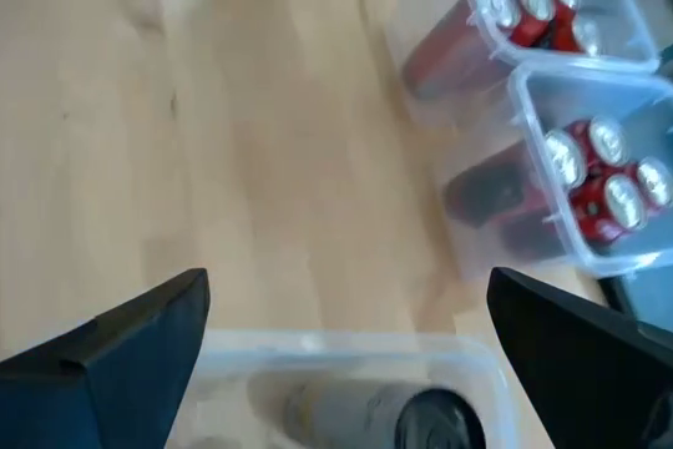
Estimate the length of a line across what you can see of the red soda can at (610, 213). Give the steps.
Physical size ~ 5.9 cm
Endpoints: (596, 177), (620, 236)
Apparent size = sqrt((620 - 596)**2 + (236 - 177)**2) = 64 px
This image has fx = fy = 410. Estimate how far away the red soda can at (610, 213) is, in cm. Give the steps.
Distance = focal length * physical size / apparent size = 410 * 5.9 / 64 = 37.8 cm
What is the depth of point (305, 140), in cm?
41.7
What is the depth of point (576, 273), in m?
0.50
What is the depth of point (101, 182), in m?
0.33
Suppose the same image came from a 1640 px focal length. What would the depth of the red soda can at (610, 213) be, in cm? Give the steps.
Distance = focal length * physical size / apparent size = 1640 * 5.9 / 64 = 151.2 cm
